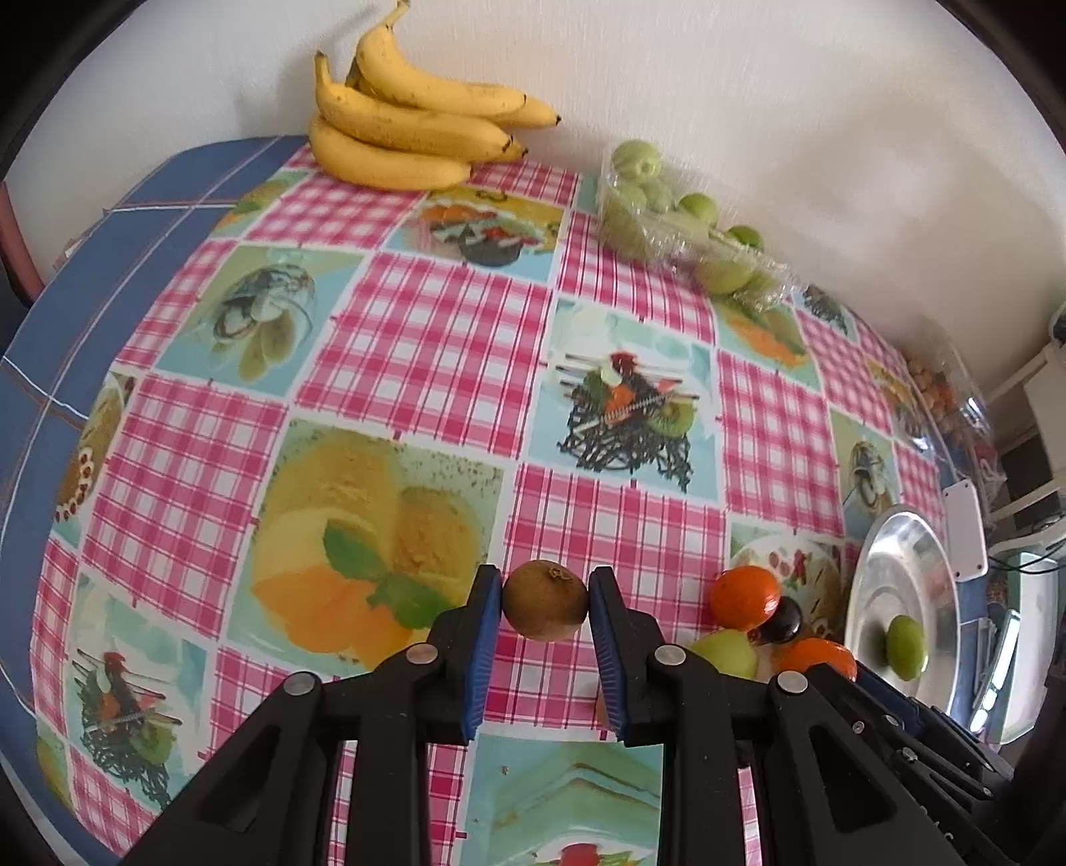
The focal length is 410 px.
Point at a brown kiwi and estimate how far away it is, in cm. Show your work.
Pixel: (545, 599)
Opposite edges: (506, 579), (582, 623)
Span in pixels = √((582 − 506)² + (623 − 579)²) = 88 px
True span ≈ 2.6 cm
Distance from the camera = focal length × true span ÷ span in pixels = 410 × 2.6 ÷ 88 = 12.1 cm
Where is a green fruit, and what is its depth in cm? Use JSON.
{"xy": [727, 647], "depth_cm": 15.9}
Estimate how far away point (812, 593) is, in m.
0.219
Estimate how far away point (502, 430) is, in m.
0.208
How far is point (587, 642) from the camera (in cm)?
17.9
